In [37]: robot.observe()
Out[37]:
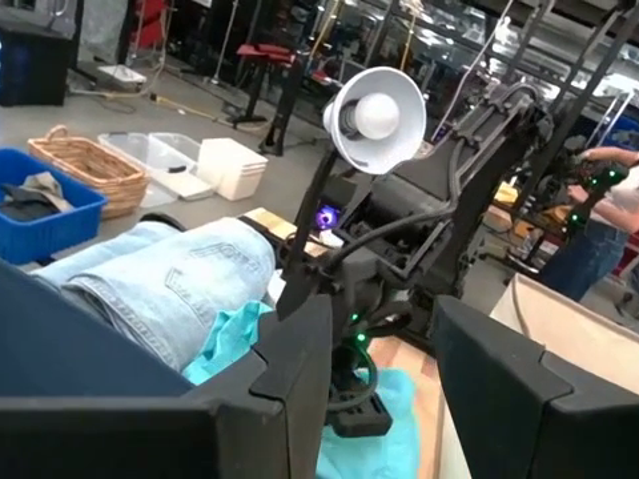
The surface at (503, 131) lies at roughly 425 millimetres from the camera.
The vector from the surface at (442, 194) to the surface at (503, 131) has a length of 117 millimetres.
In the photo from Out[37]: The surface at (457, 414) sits 89 millimetres from the camera.
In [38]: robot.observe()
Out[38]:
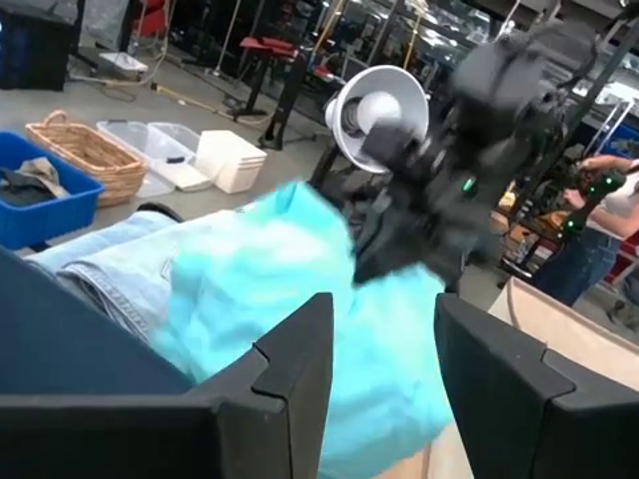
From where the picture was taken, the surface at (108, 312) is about 426 millimetres away.
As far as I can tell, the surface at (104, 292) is 426 millimetres from the camera.
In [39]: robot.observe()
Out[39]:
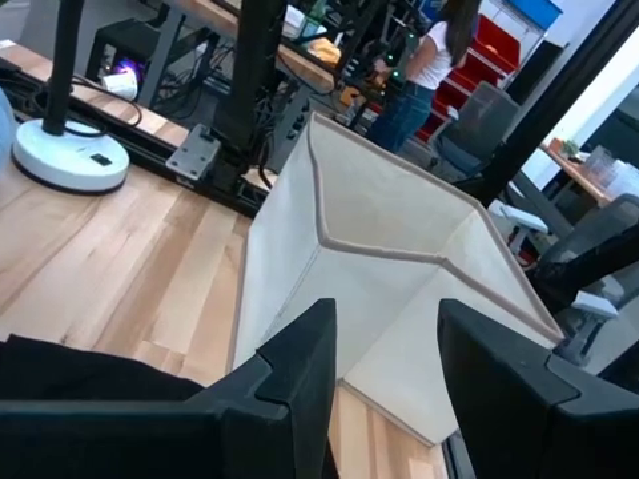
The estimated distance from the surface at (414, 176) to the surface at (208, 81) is 3033 millimetres.
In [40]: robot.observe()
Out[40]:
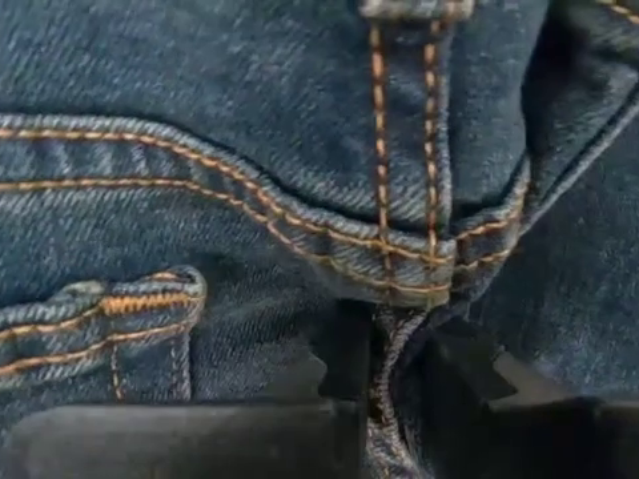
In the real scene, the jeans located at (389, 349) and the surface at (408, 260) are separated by 20 millimetres, point to point.
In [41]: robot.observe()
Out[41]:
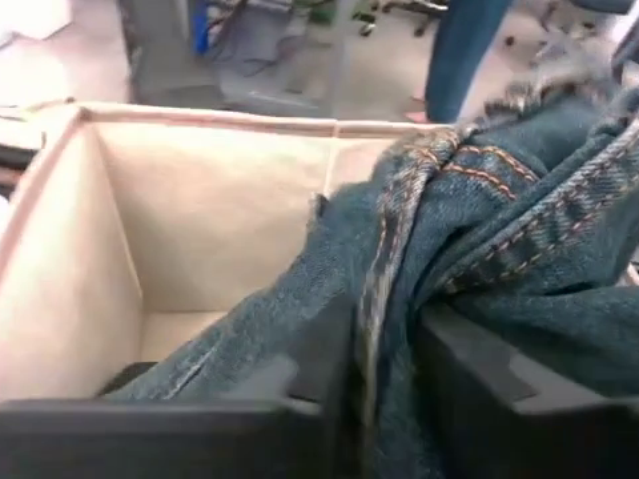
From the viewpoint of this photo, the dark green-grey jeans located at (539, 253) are 91 millimetres away.
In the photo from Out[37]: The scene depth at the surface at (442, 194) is 374 millimetres.
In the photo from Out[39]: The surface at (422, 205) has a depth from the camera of 676 millimetres.
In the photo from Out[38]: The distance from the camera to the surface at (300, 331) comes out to 83 millimetres.
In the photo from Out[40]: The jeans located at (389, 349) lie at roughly 86 millimetres from the camera.
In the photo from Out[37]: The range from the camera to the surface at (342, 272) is 321 millimetres.
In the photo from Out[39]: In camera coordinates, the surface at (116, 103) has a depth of 828 millimetres.
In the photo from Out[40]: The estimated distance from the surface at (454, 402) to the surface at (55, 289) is 74 millimetres.
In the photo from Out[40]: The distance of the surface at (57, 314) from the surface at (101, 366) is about 14 millimetres.
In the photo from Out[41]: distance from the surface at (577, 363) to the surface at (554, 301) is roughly 17 millimetres
